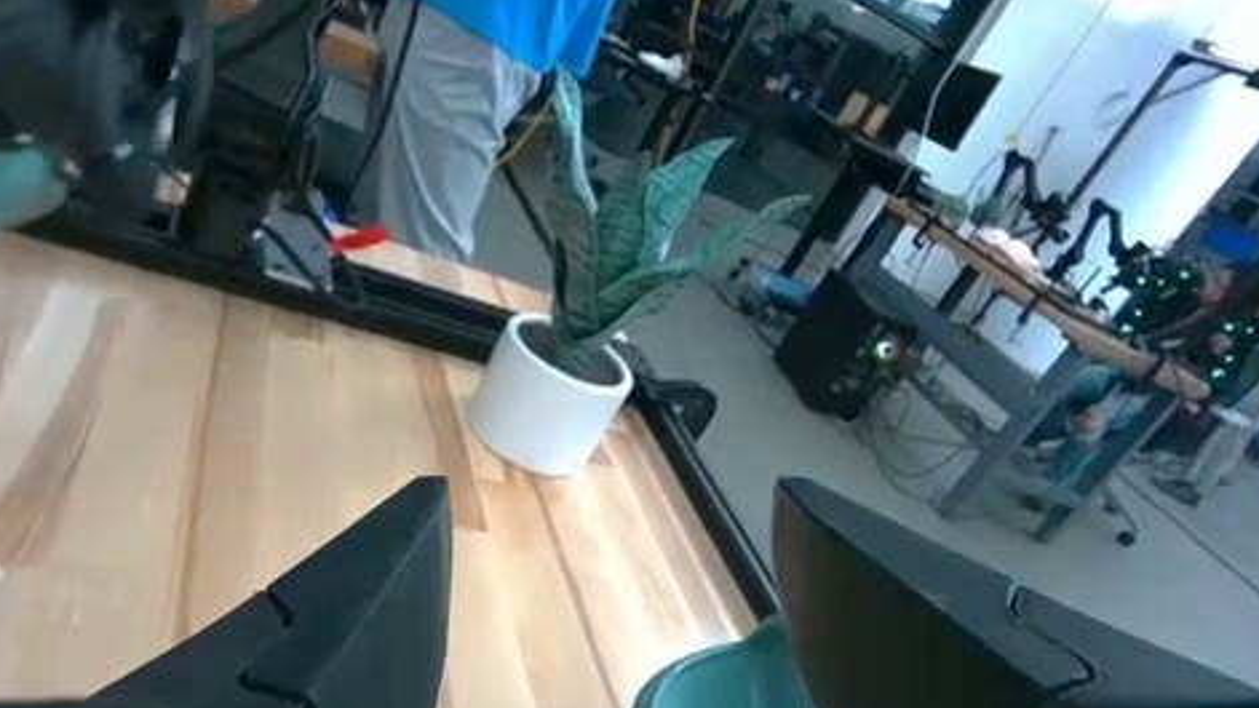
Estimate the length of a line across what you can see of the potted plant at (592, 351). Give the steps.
Actual size ≈ 23.0 cm
Opposite edges: (540, 474), (675, 157)
Size in pixels = √((675 - 540)² + (474 - 157)²) = 345 px
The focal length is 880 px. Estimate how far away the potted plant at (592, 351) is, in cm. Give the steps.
Depth = focal length · actual size / size in pixels = 880 · 23.0 / 345 = 58.7 cm
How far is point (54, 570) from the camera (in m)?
0.361
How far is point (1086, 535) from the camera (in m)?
3.639
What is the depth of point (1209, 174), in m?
3.835
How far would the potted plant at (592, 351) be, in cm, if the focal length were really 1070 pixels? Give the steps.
Depth = focal length · actual size / size in pixels = 1070 · 23.0 / 345 = 71.3 cm
